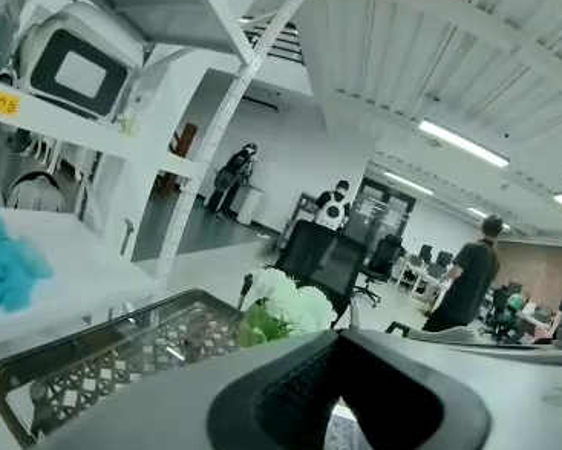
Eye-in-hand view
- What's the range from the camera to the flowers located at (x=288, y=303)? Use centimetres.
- Around 31.0 centimetres.
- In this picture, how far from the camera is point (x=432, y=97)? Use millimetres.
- Roughly 2180 millimetres.
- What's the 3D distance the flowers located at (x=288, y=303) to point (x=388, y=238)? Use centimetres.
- Close to 382.3 centimetres.
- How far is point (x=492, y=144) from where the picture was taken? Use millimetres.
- Depth: 2251 millimetres.
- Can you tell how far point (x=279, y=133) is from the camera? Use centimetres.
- I'd estimate 443.1 centimetres.
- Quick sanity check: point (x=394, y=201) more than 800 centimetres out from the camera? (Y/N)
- N
